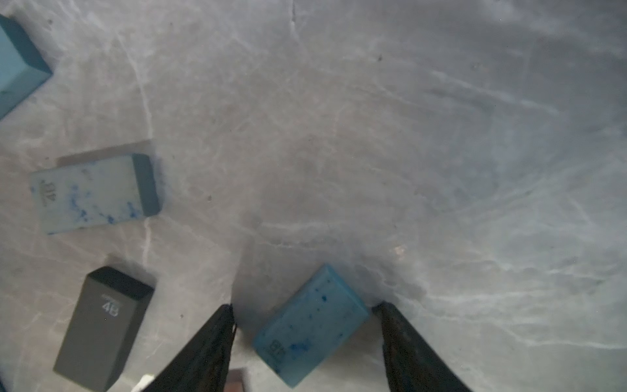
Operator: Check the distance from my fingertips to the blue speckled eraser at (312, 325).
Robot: 6 mm
